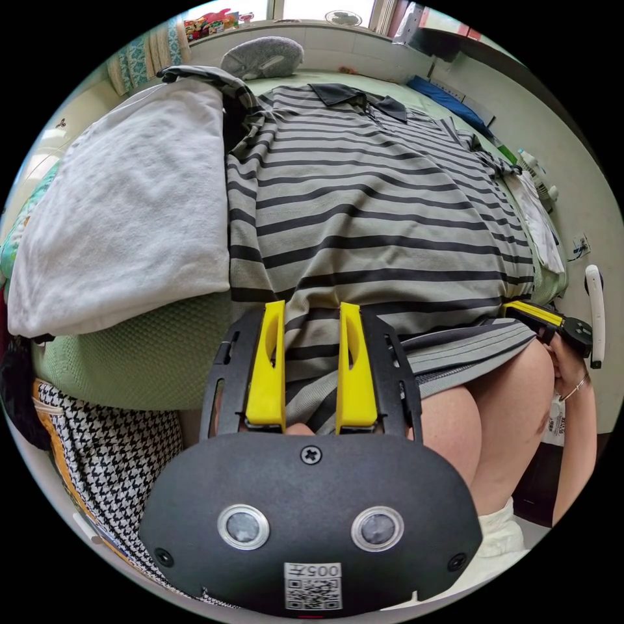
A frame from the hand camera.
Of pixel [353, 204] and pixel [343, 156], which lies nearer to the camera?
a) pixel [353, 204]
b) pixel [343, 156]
a
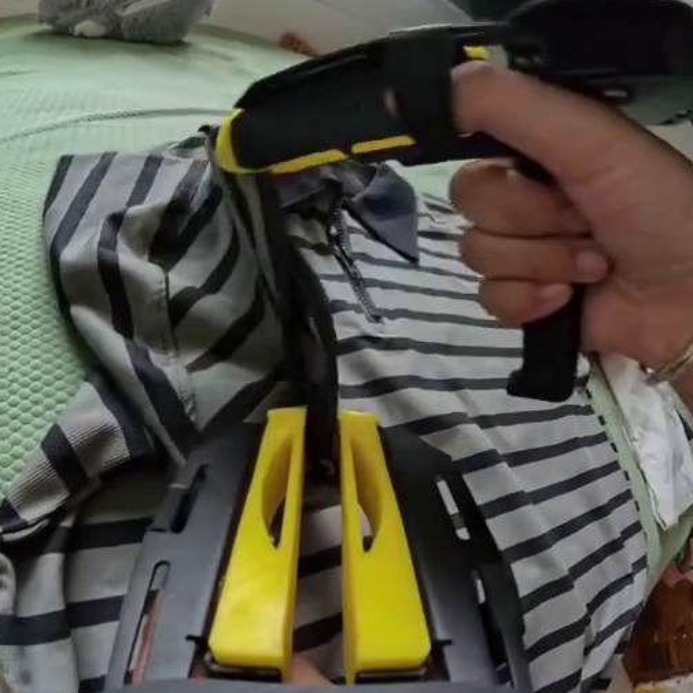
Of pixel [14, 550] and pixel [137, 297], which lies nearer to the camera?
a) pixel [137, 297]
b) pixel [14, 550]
b
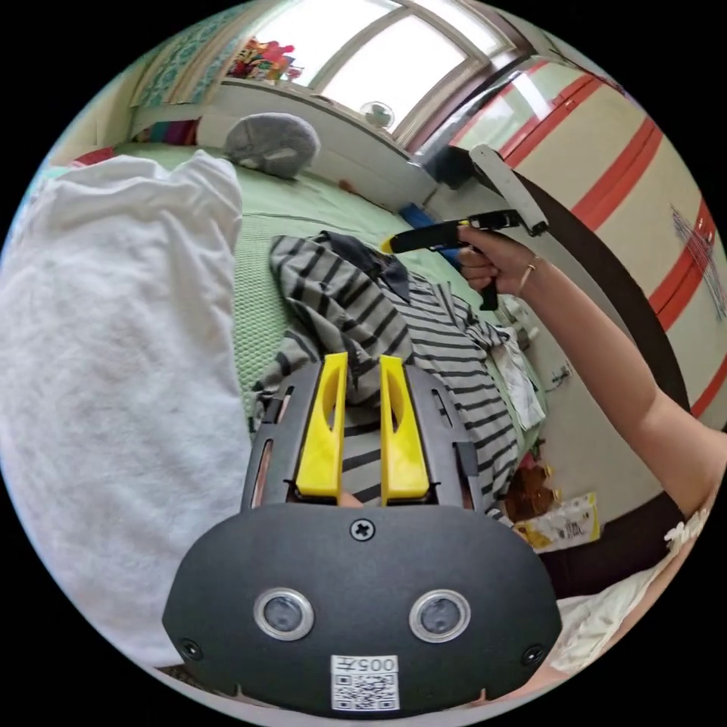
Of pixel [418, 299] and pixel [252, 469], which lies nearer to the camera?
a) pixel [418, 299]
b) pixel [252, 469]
b
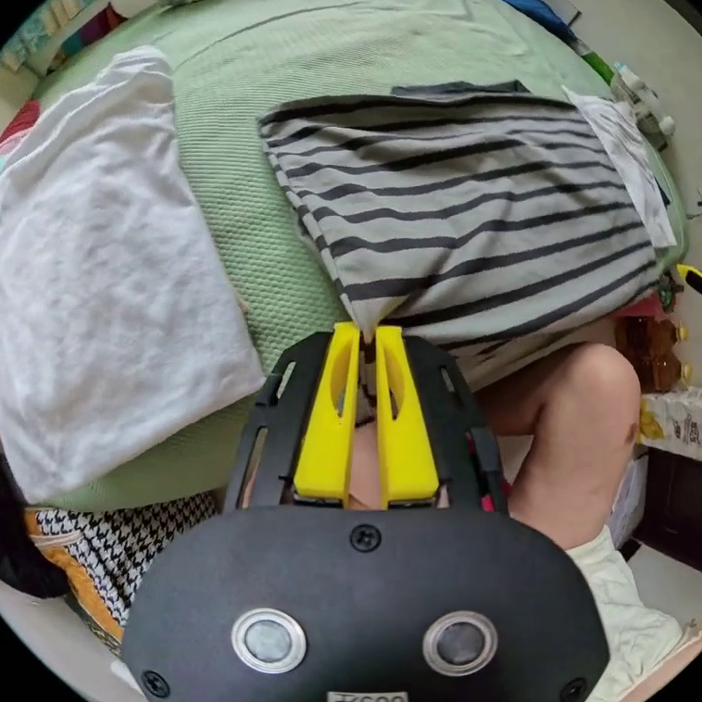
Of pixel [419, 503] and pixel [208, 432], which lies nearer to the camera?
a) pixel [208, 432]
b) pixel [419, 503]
b
